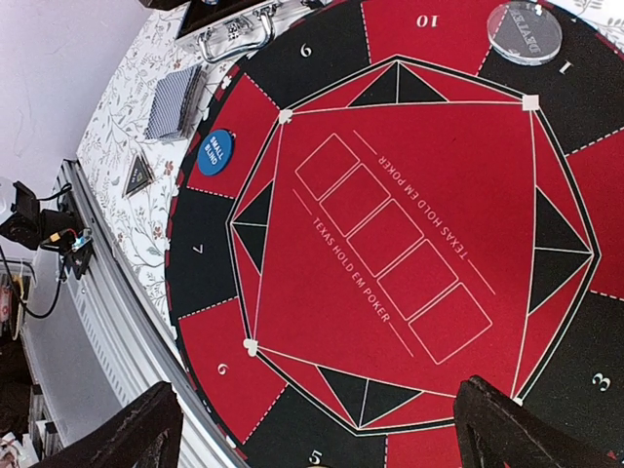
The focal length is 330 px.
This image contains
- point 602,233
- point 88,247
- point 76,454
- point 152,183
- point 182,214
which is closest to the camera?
point 76,454

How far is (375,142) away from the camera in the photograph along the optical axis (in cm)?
23.9

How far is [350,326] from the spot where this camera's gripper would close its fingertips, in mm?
140

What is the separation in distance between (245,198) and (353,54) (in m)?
0.160

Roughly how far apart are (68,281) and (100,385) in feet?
0.666

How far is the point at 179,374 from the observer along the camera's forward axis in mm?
316

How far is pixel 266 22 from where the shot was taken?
293 millimetres

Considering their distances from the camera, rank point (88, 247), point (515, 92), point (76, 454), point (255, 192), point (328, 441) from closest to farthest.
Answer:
point (76, 454), point (515, 92), point (328, 441), point (255, 192), point (88, 247)

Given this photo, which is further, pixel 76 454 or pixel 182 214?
pixel 182 214

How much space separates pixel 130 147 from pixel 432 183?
413 millimetres

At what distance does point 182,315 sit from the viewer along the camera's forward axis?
0.314m

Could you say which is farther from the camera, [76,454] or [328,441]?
[328,441]

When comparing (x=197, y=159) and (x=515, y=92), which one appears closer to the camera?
(x=515, y=92)

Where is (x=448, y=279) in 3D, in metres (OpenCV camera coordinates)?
(0.087, 0.031, 0.202)

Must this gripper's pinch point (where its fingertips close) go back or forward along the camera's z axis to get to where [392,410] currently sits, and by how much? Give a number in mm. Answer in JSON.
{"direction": "forward", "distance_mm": 112}

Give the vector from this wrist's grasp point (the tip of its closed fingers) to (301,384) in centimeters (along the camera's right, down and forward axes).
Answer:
(-1.1, 6.7, 14.8)

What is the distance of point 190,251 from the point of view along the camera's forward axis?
31.9 centimetres

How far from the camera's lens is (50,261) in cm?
55.1

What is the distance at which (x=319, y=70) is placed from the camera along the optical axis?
273mm

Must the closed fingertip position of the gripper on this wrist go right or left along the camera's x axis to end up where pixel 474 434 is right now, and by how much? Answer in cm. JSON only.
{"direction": "right", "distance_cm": 4.8}

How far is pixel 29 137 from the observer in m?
0.499

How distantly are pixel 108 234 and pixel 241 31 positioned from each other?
0.329 m

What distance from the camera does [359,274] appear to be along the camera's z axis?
0.232 metres

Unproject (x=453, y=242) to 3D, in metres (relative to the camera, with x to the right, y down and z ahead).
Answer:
(0.091, 0.007, 0.204)

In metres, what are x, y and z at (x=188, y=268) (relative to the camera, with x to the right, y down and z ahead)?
(-0.126, 0.037, 0.318)

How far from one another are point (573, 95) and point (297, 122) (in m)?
0.223

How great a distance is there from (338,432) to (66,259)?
1.854 feet
